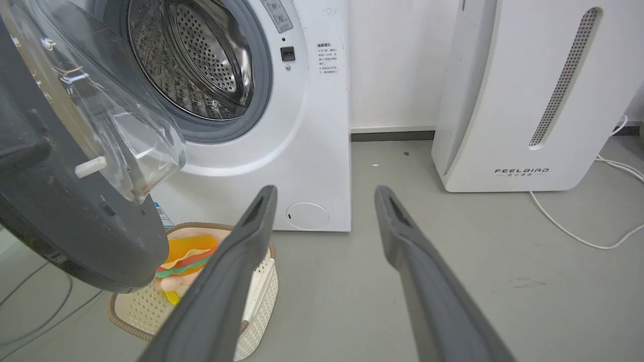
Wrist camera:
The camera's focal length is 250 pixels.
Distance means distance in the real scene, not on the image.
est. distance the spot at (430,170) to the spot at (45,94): 92.5 cm
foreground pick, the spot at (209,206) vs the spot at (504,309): the spot at (504,309)
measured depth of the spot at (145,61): 47.3 cm
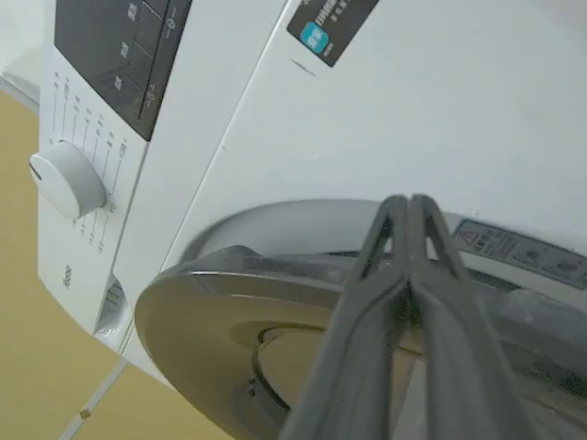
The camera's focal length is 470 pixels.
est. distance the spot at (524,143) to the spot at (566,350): 8.1 cm
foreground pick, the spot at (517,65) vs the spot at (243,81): the spot at (517,65)
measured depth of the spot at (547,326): 16.2 cm
